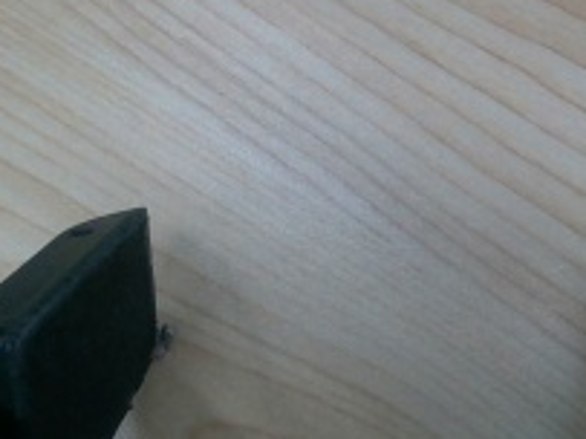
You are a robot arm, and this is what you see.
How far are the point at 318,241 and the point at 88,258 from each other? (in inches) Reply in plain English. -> Going straight from the point at 318,241 to the point at 88,258 covers 1.8 inches.
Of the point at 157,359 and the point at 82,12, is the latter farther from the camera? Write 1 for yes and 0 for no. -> 1
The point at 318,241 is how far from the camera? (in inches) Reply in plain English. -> The distance between the lens and the point at 318,241 is 4.4 inches.
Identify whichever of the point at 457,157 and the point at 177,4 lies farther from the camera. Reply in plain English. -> Comparing how far the point at 457,157 and the point at 177,4 are from the camera, the farther is the point at 177,4.
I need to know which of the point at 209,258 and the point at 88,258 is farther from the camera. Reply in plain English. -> Between the point at 209,258 and the point at 88,258, the one lying at greater depth is the point at 209,258.
